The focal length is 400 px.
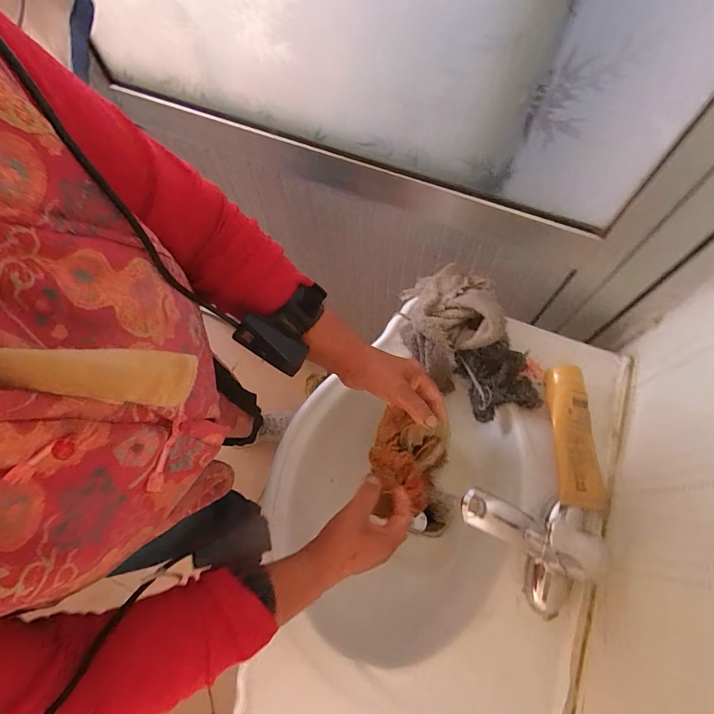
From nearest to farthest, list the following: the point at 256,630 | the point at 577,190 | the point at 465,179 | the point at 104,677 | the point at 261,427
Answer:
the point at 104,677 → the point at 256,630 → the point at 577,190 → the point at 465,179 → the point at 261,427

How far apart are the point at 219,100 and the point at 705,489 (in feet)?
2.44

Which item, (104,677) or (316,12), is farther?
(316,12)

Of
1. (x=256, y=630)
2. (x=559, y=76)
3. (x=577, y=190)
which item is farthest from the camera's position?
(x=577, y=190)

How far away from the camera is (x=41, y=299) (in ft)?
0.70

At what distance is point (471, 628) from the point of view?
466 millimetres

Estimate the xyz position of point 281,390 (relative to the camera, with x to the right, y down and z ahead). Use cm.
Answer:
(-24.3, 10.8, 128.7)

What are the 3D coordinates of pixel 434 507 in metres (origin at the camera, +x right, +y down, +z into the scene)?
(0.124, 0.241, 0.639)

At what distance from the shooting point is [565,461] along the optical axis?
50.6 centimetres

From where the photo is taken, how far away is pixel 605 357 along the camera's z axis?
595 millimetres

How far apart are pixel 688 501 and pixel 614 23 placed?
0.43 meters

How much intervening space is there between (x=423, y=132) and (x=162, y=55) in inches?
14.91

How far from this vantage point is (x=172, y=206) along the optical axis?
34.7cm

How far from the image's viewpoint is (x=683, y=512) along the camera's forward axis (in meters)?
0.38

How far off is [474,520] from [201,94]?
0.69 meters

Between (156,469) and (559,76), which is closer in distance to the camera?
(156,469)

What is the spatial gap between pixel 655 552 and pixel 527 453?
170 mm

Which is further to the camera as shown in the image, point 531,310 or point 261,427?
point 261,427

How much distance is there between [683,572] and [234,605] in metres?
0.39

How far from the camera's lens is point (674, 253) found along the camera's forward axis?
474mm

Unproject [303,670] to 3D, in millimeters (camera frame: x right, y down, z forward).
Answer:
(-59, 349, 445)

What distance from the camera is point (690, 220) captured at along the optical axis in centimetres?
43.4

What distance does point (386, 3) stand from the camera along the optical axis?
0.38 meters
